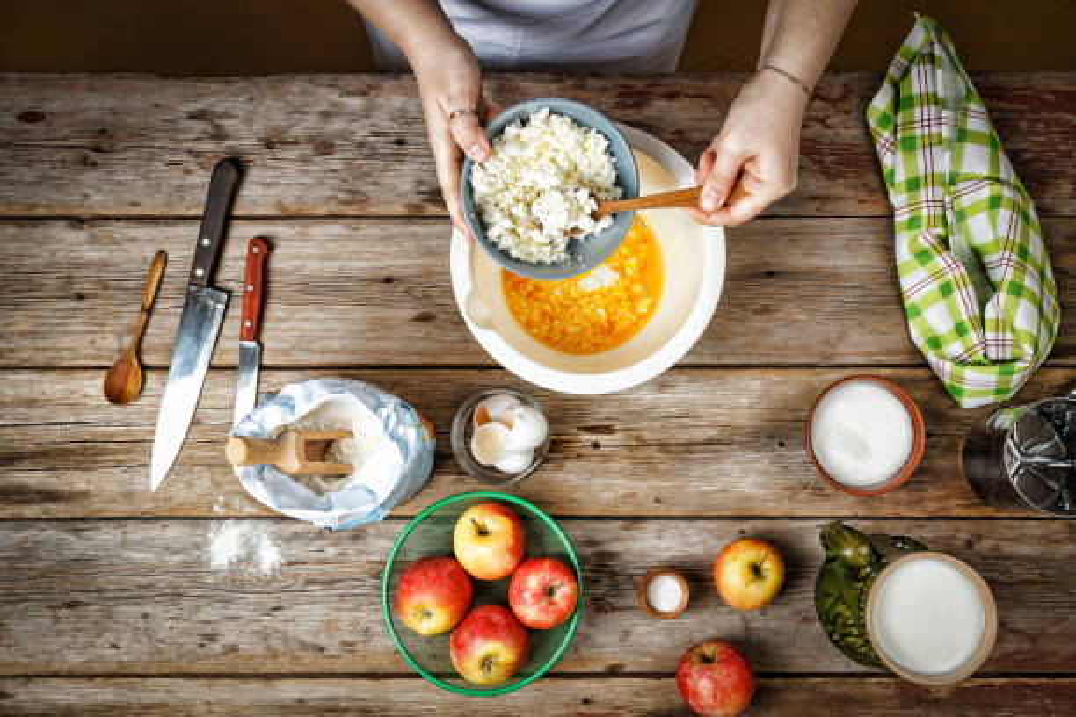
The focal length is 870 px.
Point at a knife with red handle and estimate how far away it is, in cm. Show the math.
Position in the image: (250, 329)
Opposite edges: (238, 422), (257, 238)
Span in the image = sqrt((257 - 238)^2 + (422 - 238)^2) = 185 px
Physical span: about 19.1 cm
Depth = focal length * physical span / span in the image = 870 * 19.1 / 185 = 89.8 cm
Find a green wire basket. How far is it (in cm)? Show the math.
Position in the image: (486, 591)
Opposite edges: (468, 693), (484, 491)
Span in the image = sqrt((484 - 468)^2 + (693 - 491)^2) = 203 px
Physical span: about 20.2 cm
Depth = focal length * physical span / span in the image = 870 * 20.2 / 203 = 86.6 cm
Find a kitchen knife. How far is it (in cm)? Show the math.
Position in the image: (196, 327)
Opposite edges: (153, 489), (231, 159)
Span in the image = sqrt((231 - 153)^2 + (489 - 159)^2) = 339 px
Physical span: about 35.1 cm
Depth = focal length * physical span / span in the image = 870 * 35.1 / 339 = 90.1 cm
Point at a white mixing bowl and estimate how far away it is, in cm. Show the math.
Position in the image: (651, 340)
Opposite edges: (489, 354), (721, 234)
Span in the image = sqrt((721 - 489)^2 + (354 - 234)^2) = 261 px
Physical span: about 25.1 cm
Depth = focal length * physical span / span in the image = 870 * 25.1 / 261 = 83.7 cm
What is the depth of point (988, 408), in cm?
89.4
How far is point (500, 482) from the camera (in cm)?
88.4
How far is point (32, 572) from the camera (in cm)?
89.1
